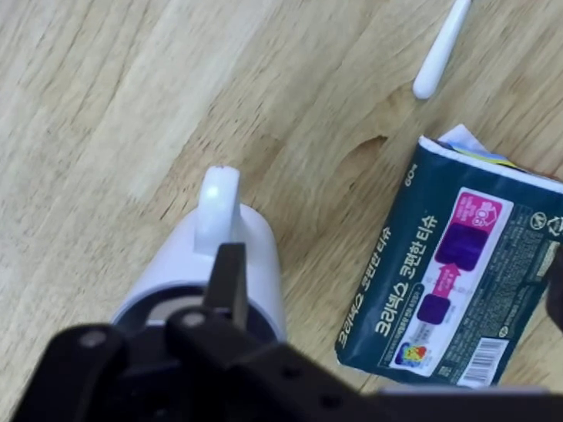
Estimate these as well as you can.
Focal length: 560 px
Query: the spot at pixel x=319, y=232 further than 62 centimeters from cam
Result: Nope.
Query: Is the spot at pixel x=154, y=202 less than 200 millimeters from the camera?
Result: Nope.
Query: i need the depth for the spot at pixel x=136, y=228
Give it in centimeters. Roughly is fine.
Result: 37 centimeters.
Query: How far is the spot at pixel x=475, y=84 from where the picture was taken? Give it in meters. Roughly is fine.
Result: 0.34 meters.
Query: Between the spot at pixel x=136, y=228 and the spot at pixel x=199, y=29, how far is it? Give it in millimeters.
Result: 134 millimeters.
